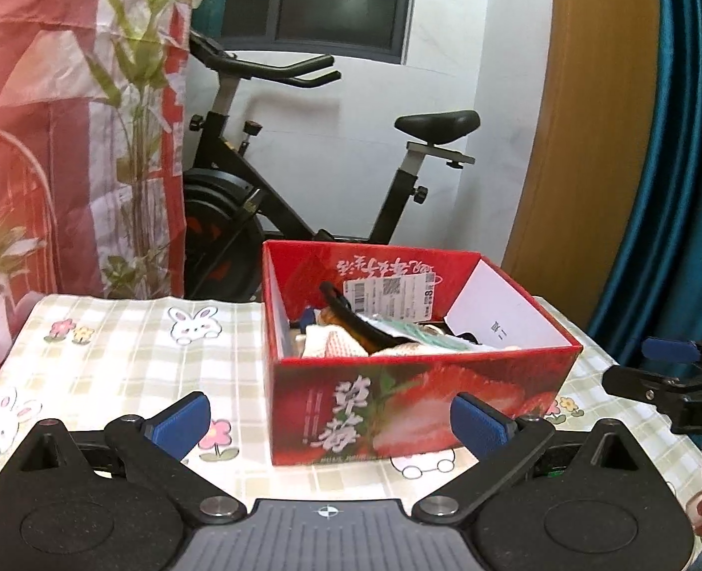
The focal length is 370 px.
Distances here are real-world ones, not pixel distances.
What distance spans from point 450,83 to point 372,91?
287 millimetres

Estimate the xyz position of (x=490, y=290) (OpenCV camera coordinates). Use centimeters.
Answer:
(19.0, 0.4, 48.4)

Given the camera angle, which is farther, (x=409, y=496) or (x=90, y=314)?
(x=90, y=314)

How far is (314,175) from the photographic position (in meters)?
1.33

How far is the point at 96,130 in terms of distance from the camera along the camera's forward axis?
53.3cm

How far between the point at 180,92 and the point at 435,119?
0.69 metres

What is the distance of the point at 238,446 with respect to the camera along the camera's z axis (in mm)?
322

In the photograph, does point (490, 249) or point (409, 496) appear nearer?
point (409, 496)

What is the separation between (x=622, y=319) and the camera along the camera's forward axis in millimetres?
824

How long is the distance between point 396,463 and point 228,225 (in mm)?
936

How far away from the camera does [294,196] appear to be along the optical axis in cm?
136.2

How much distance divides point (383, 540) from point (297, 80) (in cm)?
130.6

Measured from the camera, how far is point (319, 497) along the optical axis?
0.29 meters

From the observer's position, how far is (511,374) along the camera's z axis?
1.029ft

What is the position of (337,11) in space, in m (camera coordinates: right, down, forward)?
(-0.035, -1.065, 1.164)

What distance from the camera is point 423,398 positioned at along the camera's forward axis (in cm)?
30.0

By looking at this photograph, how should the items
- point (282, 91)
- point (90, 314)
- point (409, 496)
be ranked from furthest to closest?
point (282, 91) > point (90, 314) > point (409, 496)

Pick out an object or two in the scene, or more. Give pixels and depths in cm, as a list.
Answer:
- red cardboard strawberry-print box [416,409]: 30.5 cm
- green checked bunny-print tablecloth [136,339]: 42.7 cm
